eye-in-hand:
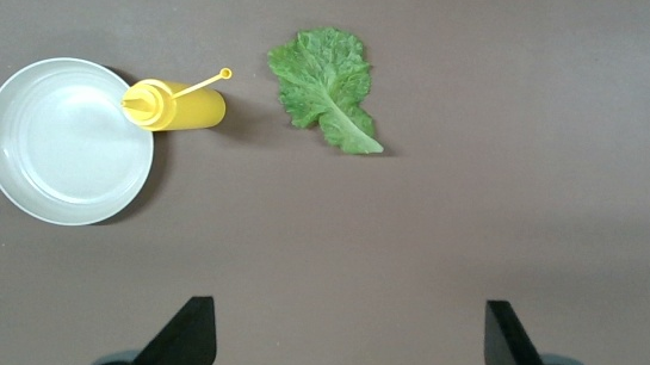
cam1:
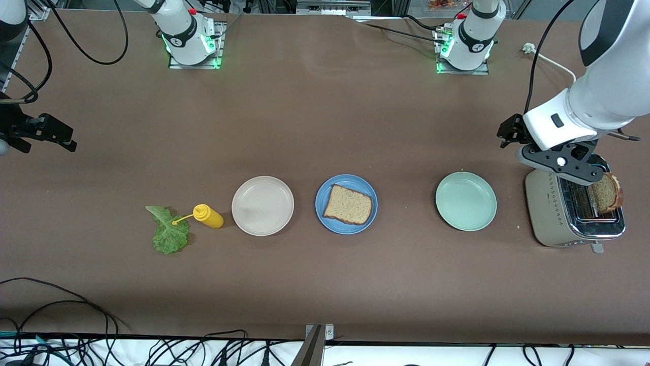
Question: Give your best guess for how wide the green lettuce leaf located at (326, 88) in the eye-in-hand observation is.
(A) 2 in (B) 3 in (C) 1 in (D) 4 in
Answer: (D)

